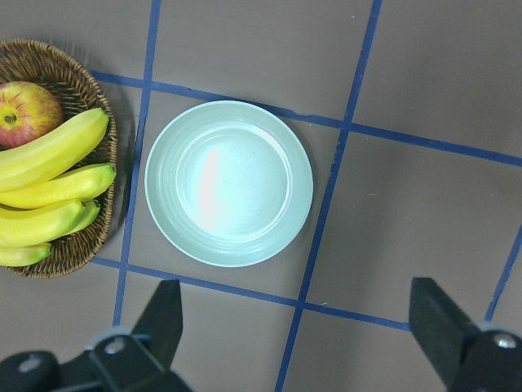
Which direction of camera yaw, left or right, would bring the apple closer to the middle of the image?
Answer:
Left.
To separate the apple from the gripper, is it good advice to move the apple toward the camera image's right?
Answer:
No.
